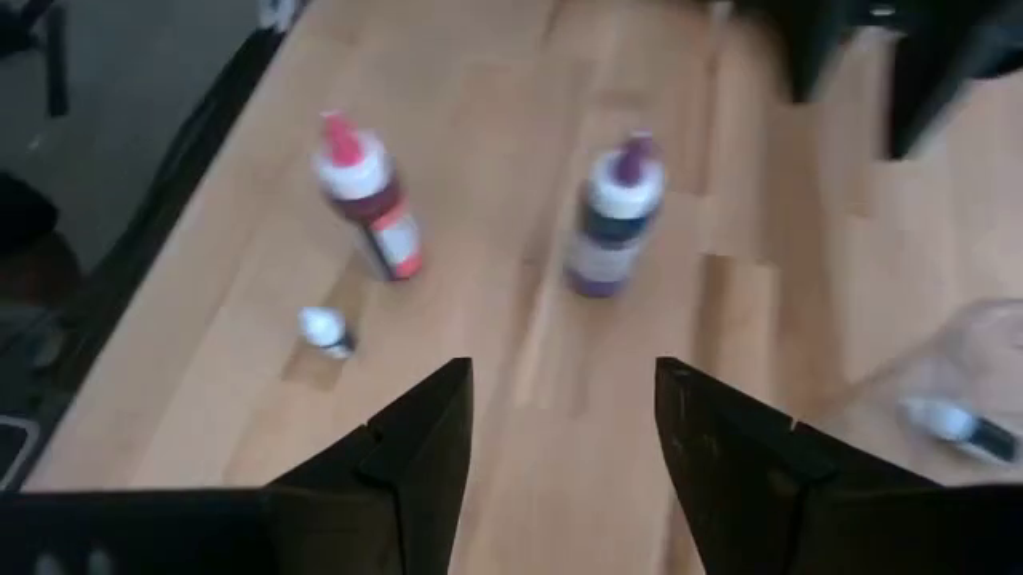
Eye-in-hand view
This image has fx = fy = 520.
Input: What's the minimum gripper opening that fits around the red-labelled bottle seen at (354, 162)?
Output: 3.0 centimetres
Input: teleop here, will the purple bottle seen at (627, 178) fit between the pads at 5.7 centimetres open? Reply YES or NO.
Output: YES
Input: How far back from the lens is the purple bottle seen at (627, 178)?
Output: 21.0 centimetres
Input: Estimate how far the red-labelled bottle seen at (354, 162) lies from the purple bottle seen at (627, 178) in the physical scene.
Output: 11.3 centimetres
